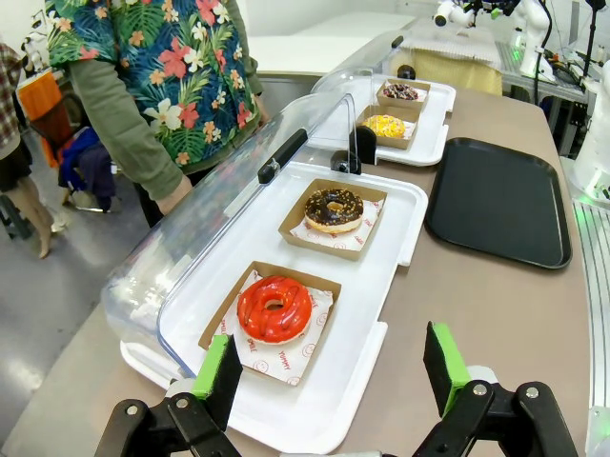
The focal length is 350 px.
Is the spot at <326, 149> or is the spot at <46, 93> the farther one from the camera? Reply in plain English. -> The spot at <46, 93>, I'd say.
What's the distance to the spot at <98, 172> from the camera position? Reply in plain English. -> Approximately 192.0 cm.
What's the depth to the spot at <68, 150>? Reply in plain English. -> 194.5 cm.
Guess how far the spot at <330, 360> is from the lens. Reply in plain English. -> The spot at <330, 360> sits about 39.3 cm away.
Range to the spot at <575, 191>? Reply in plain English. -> Roughly 76.2 cm.
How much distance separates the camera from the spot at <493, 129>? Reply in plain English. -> The spot at <493, 129> sits about 75.4 cm away.
